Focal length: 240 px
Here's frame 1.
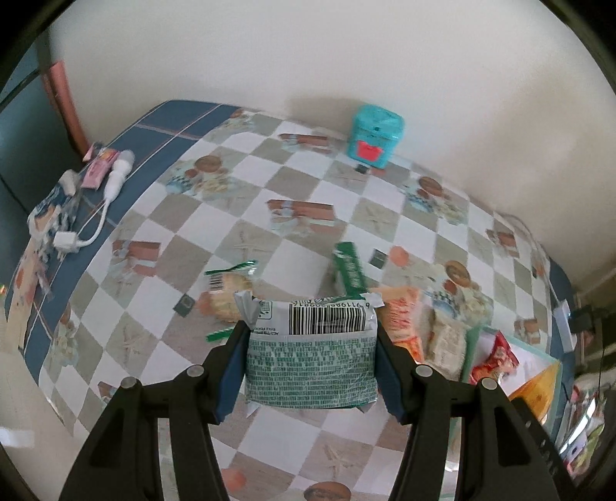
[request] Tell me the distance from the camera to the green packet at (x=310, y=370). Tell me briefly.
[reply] Approximately 95 mm.
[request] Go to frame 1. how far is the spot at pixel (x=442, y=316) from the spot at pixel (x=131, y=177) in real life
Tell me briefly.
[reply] Around 540 mm, point to point.
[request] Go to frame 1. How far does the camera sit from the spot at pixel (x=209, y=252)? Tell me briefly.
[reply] Roughly 273 mm from the viewpoint.
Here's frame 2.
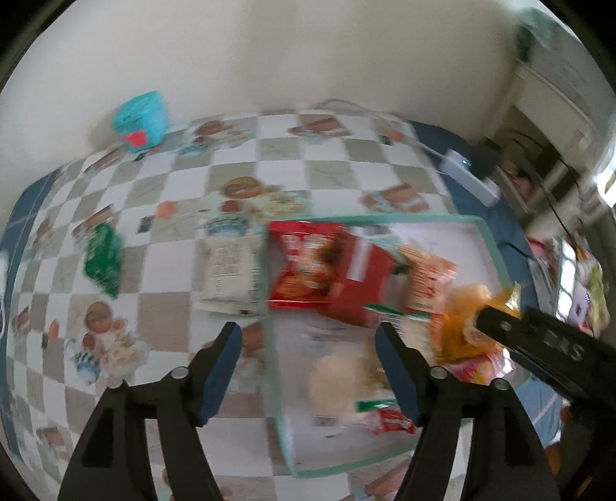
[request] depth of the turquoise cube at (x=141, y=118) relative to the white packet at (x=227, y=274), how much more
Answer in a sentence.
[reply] It's 39 mm deeper.
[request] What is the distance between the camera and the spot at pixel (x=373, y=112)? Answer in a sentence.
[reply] I'd say 382 mm.
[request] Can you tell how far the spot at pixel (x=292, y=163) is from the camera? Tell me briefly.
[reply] Looks like 303 mm.
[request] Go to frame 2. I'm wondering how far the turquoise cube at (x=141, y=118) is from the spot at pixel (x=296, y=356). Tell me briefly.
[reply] Roughly 401 mm in a straight line.
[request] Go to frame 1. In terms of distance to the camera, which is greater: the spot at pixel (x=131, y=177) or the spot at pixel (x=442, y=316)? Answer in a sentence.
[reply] The spot at pixel (x=131, y=177) is deeper.
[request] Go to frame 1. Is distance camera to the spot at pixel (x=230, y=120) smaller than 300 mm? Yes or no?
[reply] No.
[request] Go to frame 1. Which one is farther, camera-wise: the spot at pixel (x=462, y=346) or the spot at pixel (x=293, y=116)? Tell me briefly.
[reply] Farther: the spot at pixel (x=293, y=116)
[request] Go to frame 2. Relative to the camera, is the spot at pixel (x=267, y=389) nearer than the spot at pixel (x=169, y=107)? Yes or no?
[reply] Yes.
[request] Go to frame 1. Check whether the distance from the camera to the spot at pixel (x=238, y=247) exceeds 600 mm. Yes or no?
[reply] No.
